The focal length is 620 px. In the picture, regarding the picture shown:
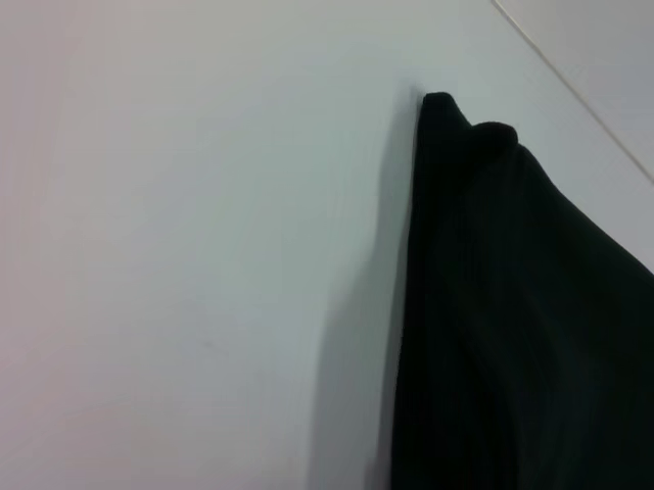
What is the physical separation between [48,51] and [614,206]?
37.2cm

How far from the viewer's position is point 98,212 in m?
0.177

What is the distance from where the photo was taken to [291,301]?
21.6cm

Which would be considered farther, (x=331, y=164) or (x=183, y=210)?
(x=331, y=164)

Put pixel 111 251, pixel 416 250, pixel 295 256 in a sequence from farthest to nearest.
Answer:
pixel 416 250 > pixel 295 256 > pixel 111 251

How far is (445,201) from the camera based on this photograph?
275 mm

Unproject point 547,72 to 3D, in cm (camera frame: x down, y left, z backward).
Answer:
(-11.3, -14.6, -40.5)

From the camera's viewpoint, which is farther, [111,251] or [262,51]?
[262,51]

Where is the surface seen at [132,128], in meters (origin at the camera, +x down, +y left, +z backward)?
(-0.036, 0.057, -0.189)

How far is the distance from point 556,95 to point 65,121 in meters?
0.327

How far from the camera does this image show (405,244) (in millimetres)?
267

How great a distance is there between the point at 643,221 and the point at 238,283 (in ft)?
1.190

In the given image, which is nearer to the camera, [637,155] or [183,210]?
[183,210]

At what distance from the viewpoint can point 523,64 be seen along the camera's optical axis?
15.02 inches

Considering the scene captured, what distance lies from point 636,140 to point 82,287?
45.8 centimetres

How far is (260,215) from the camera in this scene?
0.701 feet

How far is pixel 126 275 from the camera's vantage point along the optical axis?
7.04 inches

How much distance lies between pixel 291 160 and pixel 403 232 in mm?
64

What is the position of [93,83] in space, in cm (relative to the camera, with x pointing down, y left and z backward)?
(-4.8, 6.6, -18.3)

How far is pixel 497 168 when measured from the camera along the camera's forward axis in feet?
0.928

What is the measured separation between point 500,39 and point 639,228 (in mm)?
178

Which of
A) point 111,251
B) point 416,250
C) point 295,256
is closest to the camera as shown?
point 111,251

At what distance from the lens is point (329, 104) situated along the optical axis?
9.74 inches
